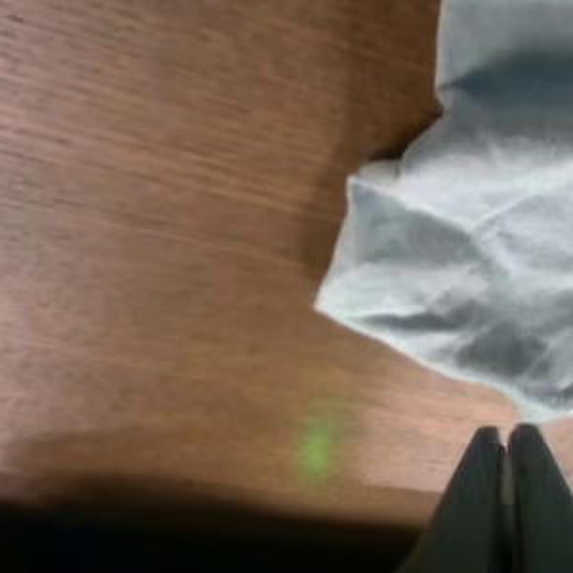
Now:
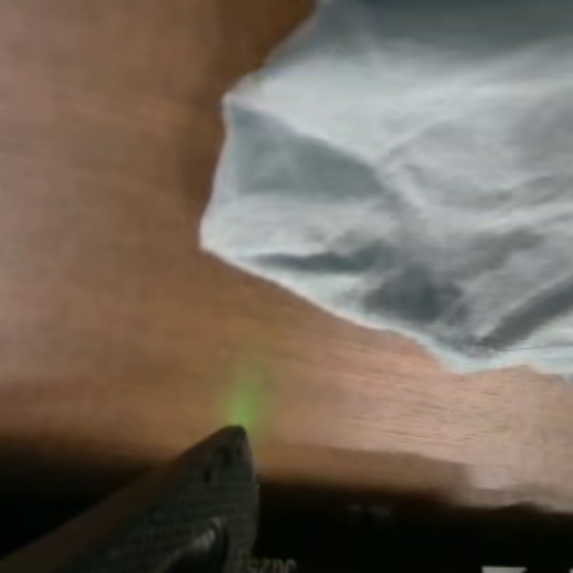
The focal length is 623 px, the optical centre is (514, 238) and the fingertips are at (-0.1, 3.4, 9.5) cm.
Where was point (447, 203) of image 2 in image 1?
[535, 266]
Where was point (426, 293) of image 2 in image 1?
[513, 348]
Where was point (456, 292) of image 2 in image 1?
[540, 347]
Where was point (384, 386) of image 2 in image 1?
[461, 432]
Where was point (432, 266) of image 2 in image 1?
[519, 323]
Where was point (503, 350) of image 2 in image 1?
out of view
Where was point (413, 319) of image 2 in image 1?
[502, 373]
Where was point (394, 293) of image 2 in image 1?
[484, 348]
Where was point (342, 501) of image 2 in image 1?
[411, 540]
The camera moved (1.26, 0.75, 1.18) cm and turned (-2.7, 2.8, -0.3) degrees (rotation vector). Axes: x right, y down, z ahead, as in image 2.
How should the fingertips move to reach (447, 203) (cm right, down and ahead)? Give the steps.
Match in image 1: (535, 266)
Lens distortion: small
Without the rotation = (535, 266) rotated by (2.7, -2.8, 0.3) degrees = (504, 237)
Shift in x = 504 - 447 = 57 px
Pixels from centre = 504 - 514 = -10 px
Depth = (focal length · move right - pixels from centre · move ahead) / shift = (623 · 1.26 - (-10) · 1.18) / 57 = (784.98 - (-11.8)) / 57 = 796.78 / 57 = 14.0 cm
Right of the camera = (x - centre x) · depth / focal length = (447 - 514) · 14.0 / 623 = -1.5 cm
Down from the camera = (y - centre y) · depth / focal length = (203 - 238) · 14.0 / 623 = -0.8 cm
Offset = (right, down, depth) - fingertips = (-1.5, -0.8, 14.0) - (-0.1, 3.4, 9.5) = (-1.4, -4.2, 4.5) cm
Between the fingers? no
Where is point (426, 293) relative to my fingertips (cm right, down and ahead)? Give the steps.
Match in image 1: (513, 348)
Lens distortion: small
Without the rotation = (513, 348) rotated by (2.7, -2.8, 0.3) degrees = (482, 318)
Shift in x = 482 - 426 = 56 px
Pixels from centre = 482 - 514 = -32 px
Depth = (focal length · move right - pixels from centre · move ahead) / shift = (623 · 1.26 - (-32) · 1.18) / 56 = (784.98 - (-37.76)) / 56 = 822.74 / 56 = 14.7 cm
Right of the camera = (x - centre x) · depth / focal length = (426 - 514) · 14.7 / 623 = -2.1 cm
Down from the camera = (y - centre y) · depth / focal length = (293 - 238) · 14.7 / 623 = 1.3 cm
Offset = (right, down, depth) - fingertips = (-2.1, 1.3, 14.7) - (-0.1, 3.4, 9.5) = (-2.0, -2.1, 5.2) cm
Between the fingers? no
